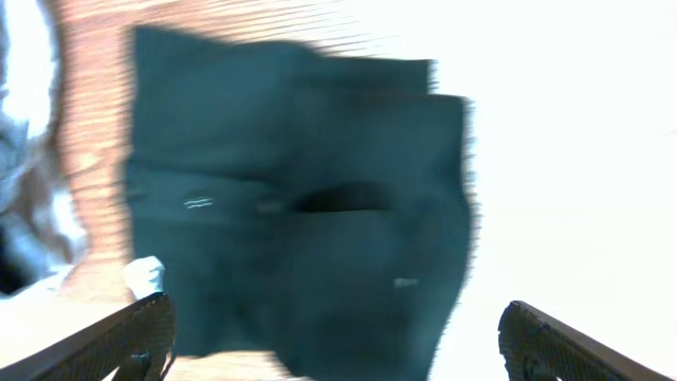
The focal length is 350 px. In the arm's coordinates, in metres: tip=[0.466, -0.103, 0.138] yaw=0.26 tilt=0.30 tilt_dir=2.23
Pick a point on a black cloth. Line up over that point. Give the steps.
Black cloth: at (297, 202)
Where the gripper would land: (363, 205)
Error right in the image ~ -0.046 m
Error up in the image ~ 0.000 m
Image right, in the arm's axes = (cos(yaw), sin(yaw)) = (cos(0.26), sin(0.26)) = (0.966, 0.257)
Image up, in the arm's axes = (-sin(yaw), cos(yaw)) = (-0.257, 0.966)
Move = error right * image right + error up * image up = -0.046 * (0.966, 0.257) + 0.000 * (-0.257, 0.966) = (-0.044, -0.012) m
Goal = tip + move = (0.466, -0.103) + (-0.044, -0.012) = (0.422, -0.115) m
Length of the move = sqrt((-0.044)**2 + (-0.012)**2) = 0.046 m
Lined up to begin with (within 0.02 m)? 0.046 >= 0.02, so no
